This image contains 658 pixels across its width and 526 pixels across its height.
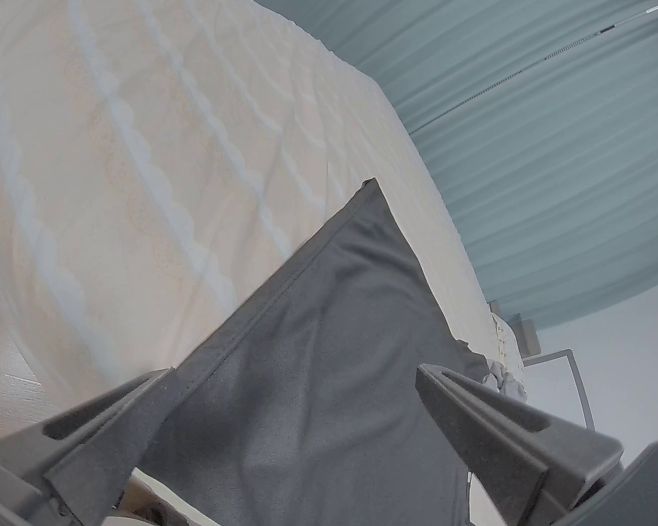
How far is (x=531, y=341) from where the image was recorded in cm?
162.1

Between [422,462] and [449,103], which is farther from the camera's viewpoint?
[449,103]

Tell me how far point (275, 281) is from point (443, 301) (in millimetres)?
489

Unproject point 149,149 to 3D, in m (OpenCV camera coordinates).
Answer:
(-0.116, -0.074, 0.138)

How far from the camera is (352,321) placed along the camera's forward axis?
0.253 meters

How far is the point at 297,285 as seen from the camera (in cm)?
20.6

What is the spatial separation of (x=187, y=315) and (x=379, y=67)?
1.757 metres

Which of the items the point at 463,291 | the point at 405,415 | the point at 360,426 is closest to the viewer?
the point at 360,426

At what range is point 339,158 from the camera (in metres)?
0.375

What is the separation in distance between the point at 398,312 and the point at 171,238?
289mm

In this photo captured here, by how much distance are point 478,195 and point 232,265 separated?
1.688m

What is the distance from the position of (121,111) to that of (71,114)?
0.112 feet

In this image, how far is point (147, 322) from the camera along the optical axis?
0.117m

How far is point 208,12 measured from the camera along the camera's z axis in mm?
226

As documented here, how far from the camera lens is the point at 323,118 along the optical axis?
386 mm

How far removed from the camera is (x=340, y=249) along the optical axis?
27.3cm

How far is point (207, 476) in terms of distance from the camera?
4.43 inches

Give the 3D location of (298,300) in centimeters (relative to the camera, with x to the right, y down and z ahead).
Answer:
(-2.3, 2.9, 20.1)

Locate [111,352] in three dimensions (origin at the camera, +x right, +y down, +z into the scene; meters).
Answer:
(-0.107, 0.047, 0.102)

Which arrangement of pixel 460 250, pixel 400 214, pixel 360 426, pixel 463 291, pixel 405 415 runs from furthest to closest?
pixel 460 250 > pixel 463 291 > pixel 400 214 > pixel 405 415 > pixel 360 426

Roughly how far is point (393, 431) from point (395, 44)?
1.806 metres

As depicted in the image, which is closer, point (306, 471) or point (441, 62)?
point (306, 471)

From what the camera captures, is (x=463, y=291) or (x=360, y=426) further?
(x=463, y=291)
